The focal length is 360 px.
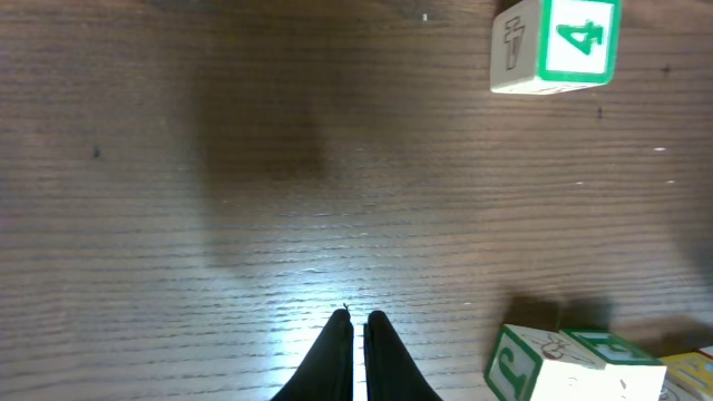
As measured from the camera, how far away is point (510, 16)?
13.2cm

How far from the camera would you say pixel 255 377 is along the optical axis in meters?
0.15

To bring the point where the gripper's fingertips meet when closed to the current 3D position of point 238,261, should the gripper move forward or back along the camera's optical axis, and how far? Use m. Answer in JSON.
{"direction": "forward", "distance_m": 0.045}

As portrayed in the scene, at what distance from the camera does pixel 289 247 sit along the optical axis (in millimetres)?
143

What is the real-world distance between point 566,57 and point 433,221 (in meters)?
0.07

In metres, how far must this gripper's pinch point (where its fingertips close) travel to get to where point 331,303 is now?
0.06

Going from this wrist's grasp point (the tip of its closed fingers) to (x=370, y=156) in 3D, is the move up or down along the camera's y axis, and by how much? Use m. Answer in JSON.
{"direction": "up", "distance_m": 0.051}

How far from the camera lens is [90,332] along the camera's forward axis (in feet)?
0.44

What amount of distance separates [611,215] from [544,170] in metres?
0.04

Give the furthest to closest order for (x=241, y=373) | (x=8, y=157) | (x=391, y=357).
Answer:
1. (x=241, y=373)
2. (x=8, y=157)
3. (x=391, y=357)

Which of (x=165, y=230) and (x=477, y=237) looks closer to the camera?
(x=165, y=230)

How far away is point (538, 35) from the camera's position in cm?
11.7

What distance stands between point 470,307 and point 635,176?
0.328ft

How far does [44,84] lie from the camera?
11.9 centimetres

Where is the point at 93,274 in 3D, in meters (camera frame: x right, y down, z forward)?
(-0.098, 0.027, 0.131)

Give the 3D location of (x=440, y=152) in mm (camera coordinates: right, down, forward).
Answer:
(33, -20, 149)

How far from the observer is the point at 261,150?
136 mm

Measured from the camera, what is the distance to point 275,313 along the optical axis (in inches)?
5.76

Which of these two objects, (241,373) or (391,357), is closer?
(391,357)

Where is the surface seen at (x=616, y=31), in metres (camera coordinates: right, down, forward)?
(0.087, -0.057, 0.120)

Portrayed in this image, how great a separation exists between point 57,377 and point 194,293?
58 millimetres

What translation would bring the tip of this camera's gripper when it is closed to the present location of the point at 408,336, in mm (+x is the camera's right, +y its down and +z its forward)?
(22, 26, 64)

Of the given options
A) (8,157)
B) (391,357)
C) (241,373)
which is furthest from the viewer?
(241,373)

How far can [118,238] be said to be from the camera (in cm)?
13.1

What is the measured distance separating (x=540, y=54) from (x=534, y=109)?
4.0 centimetres

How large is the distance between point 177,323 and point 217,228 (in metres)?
0.04
